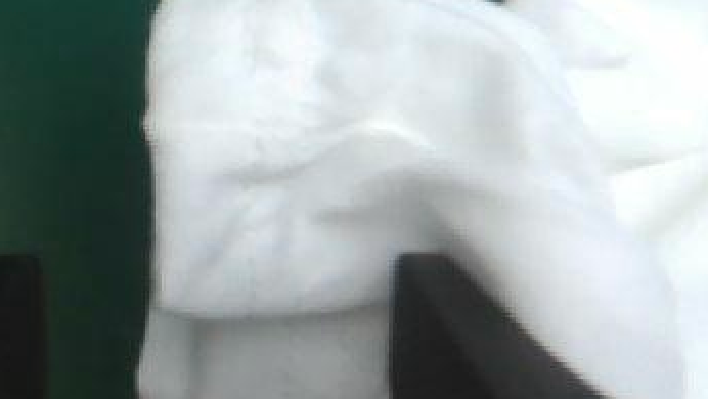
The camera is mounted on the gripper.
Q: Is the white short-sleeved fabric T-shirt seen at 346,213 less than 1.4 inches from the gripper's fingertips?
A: Yes.
